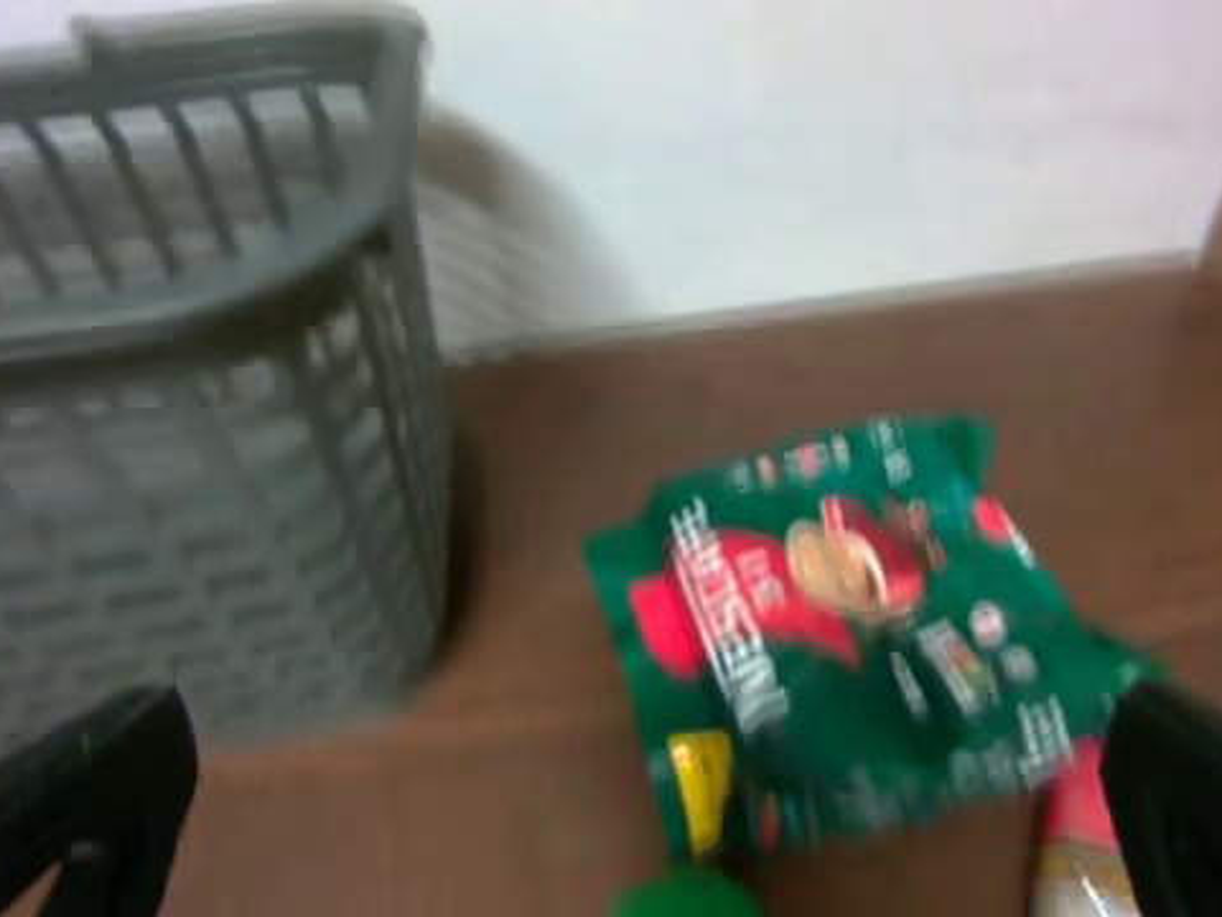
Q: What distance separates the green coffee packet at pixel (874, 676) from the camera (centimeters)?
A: 36.1 centimeters
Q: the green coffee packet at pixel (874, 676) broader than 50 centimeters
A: no
